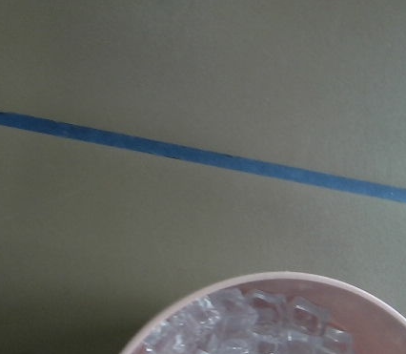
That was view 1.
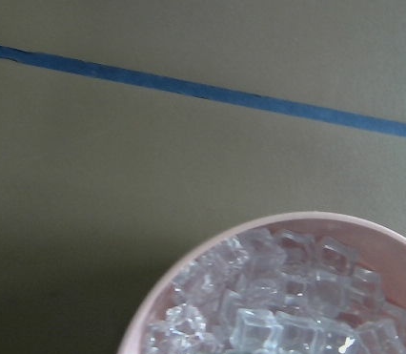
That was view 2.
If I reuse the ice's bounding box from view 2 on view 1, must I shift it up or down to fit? down
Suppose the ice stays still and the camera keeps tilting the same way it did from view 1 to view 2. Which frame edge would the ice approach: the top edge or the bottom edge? the top edge
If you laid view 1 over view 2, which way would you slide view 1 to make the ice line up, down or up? up
